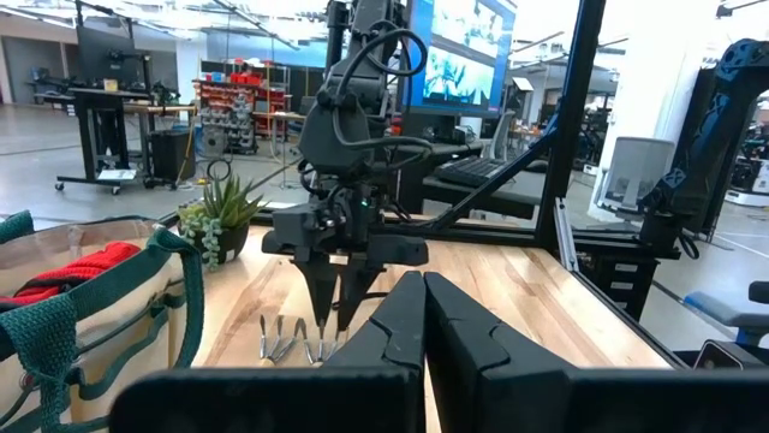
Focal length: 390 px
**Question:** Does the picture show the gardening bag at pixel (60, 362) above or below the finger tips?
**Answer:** The gardening bag at pixel (60, 362) appears below the finger tips in the picture.

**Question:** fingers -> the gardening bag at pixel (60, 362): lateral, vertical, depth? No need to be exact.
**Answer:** 16 cm left, 7 cm down and 5 cm forward in the hand's frame.

